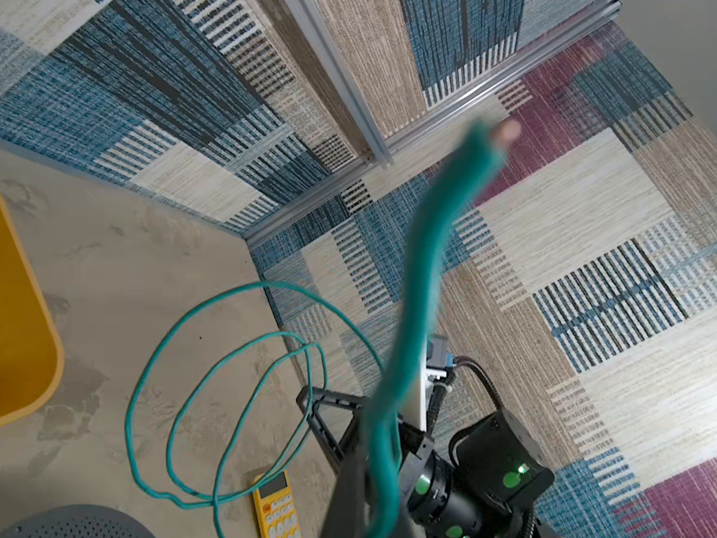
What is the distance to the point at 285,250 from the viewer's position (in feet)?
3.253

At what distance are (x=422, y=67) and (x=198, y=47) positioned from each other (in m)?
0.400

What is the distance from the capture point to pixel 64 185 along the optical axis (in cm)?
53.4

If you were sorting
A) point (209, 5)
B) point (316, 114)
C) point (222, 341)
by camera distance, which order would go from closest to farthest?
point (209, 5)
point (222, 341)
point (316, 114)

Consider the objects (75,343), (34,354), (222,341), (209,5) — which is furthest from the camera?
(222,341)

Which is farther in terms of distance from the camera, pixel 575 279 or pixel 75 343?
pixel 575 279

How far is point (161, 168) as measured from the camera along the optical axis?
68.5cm

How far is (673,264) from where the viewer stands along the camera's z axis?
72.7 centimetres

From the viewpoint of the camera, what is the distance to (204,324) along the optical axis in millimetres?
669

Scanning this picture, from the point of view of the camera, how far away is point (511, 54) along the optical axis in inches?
32.56

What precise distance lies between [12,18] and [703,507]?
1148 mm

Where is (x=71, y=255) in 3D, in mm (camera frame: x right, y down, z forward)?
(-341, -16, 495)

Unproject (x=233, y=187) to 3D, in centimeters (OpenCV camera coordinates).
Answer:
(-25.2, -15.7, 82.3)

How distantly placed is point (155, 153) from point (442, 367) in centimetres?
54.9

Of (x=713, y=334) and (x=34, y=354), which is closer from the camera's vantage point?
(x=34, y=354)

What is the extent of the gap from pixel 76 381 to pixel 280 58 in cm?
47.0

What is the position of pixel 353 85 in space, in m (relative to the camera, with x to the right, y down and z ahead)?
(-0.007, -0.269, 0.621)

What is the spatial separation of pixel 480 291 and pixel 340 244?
0.331m

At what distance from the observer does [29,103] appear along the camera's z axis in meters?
0.490

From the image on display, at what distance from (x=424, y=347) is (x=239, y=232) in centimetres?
97.6

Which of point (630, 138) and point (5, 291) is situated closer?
point (5, 291)

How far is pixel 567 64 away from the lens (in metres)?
0.831

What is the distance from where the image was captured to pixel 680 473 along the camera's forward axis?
696 mm
